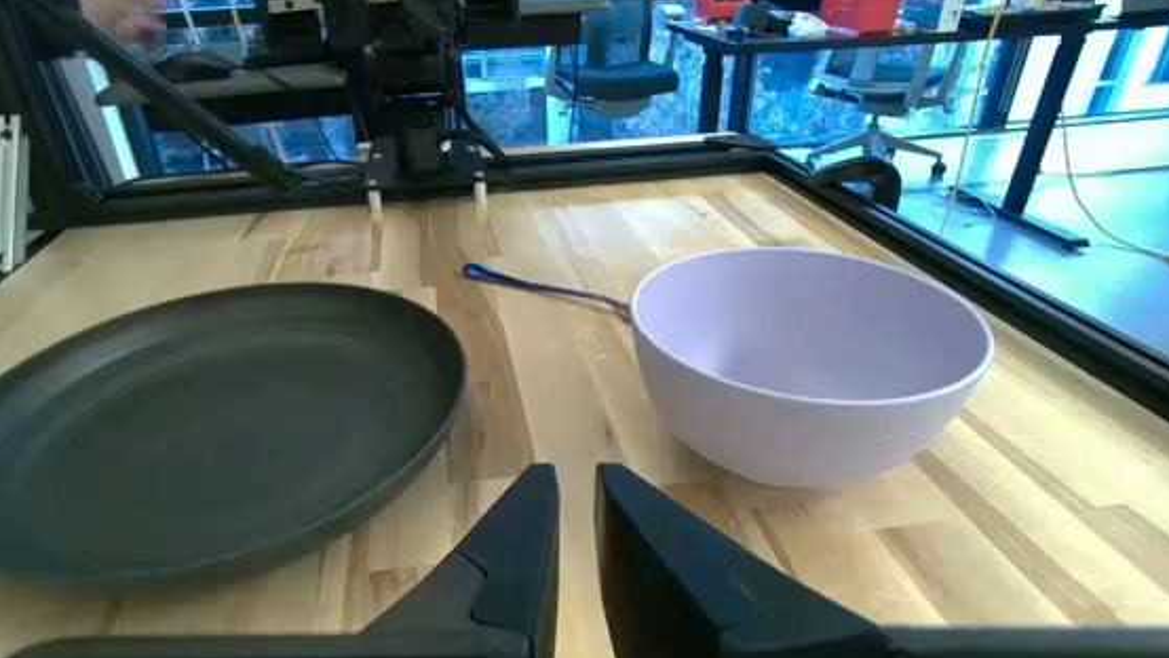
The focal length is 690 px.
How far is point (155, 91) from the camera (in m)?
0.638
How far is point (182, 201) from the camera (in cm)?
68.7
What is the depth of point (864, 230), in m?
0.586
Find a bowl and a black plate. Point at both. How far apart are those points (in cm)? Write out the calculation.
Bowl: pixel (815, 353), depth ~ 35.9 cm
Black plate: pixel (193, 443), depth ~ 34.9 cm
Offset across the image ~ 32.7 cm
Depth offset = 35.9 - 34.9 = 1.0 cm
Distance = sqrt(offset across the image**2 + depth offset**2) = sqrt(32.7**2 + 1.0**2) = 32.7 cm
